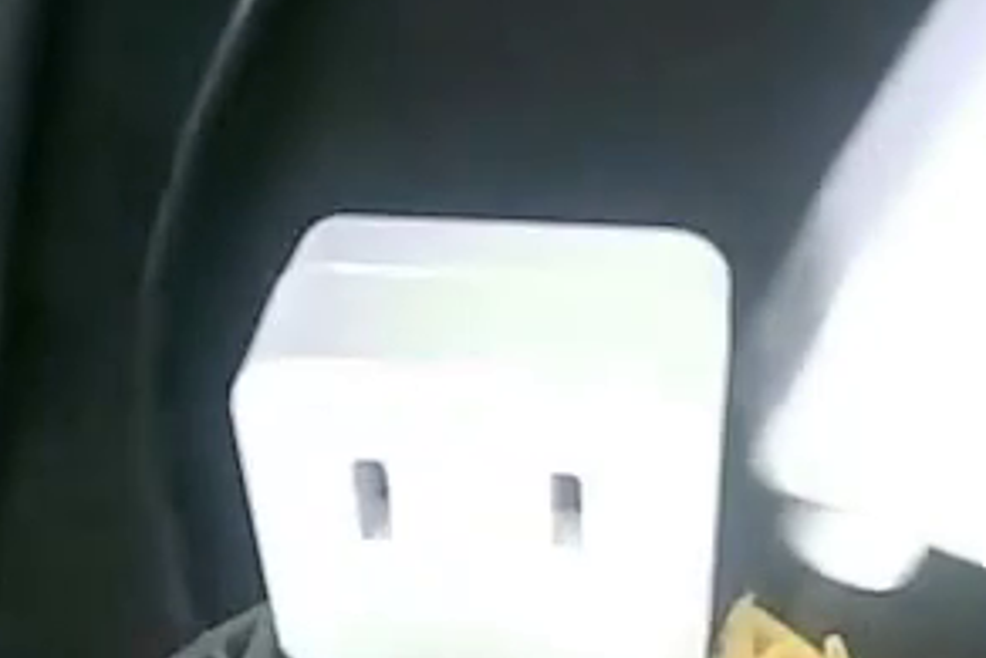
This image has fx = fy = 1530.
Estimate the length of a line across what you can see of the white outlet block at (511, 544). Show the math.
Actual span ~ 3.3 cm
Endpoints: (255, 528), (710, 558)
Span in the image = sqrt((710 - 255)**2 + (558 - 528)**2) = 456 px
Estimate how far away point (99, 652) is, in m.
0.152
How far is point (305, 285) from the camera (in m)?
0.106
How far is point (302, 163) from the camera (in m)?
0.123
